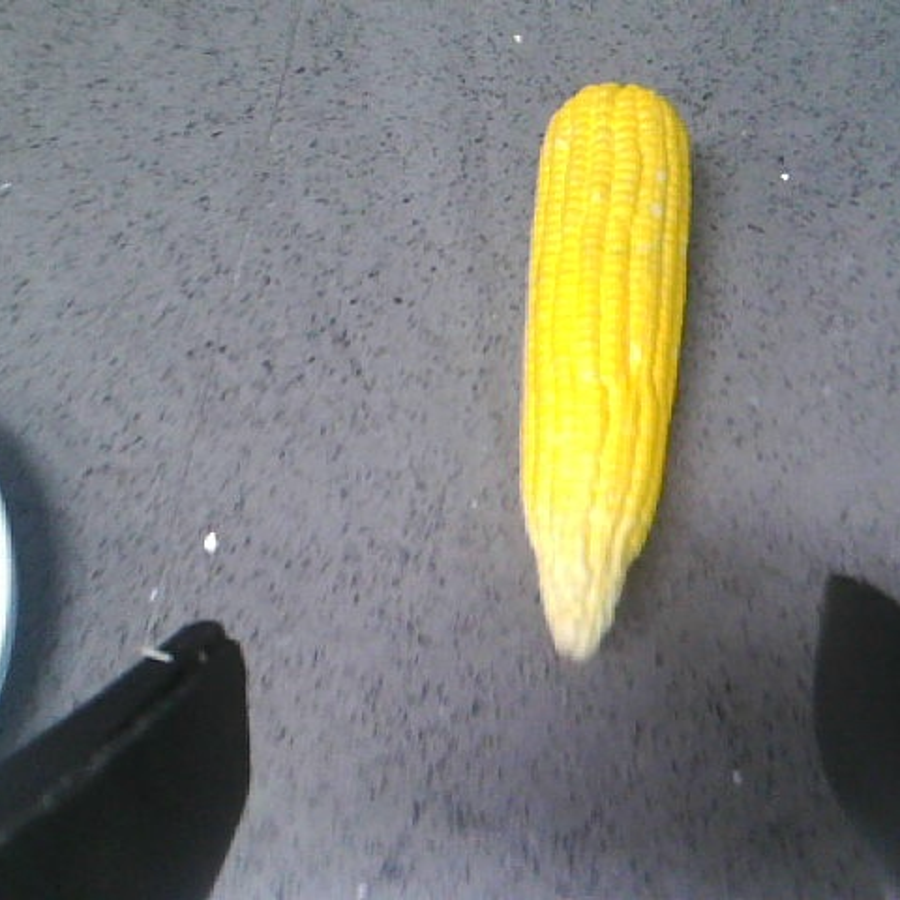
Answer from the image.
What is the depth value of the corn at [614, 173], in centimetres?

Estimated at 28.9 centimetres.

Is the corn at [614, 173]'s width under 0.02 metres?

No

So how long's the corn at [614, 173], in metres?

0.183 metres, roughly.

